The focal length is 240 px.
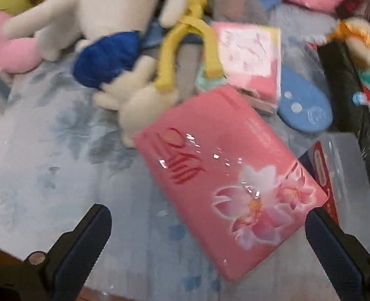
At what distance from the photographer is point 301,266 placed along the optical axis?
16.8 centimetres

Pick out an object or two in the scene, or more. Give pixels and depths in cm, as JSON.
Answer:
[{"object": "pink flowered tissue pack", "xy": [226, 180], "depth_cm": 14.0}]

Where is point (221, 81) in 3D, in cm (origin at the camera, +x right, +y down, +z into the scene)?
(2.8, -5.5, 18.5)

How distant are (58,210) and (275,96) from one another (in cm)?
21.8

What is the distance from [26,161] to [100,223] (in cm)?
18.4

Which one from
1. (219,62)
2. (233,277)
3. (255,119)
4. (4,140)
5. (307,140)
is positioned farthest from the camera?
(4,140)

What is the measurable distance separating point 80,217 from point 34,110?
0.145m

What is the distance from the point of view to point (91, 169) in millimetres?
214

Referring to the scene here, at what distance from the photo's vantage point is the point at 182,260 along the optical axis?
0.181 meters

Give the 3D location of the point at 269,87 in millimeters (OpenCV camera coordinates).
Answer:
(66, -50, 178)

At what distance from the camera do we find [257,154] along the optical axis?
145mm

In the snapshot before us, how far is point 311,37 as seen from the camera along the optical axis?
0.768 ft

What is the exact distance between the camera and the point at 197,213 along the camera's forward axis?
5.38 inches

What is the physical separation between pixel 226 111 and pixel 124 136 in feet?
0.336

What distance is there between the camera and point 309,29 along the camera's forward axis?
0.263m

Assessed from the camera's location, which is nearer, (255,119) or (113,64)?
(255,119)

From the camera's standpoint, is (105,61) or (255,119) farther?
(105,61)

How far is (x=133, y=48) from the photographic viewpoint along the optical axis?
18.5cm
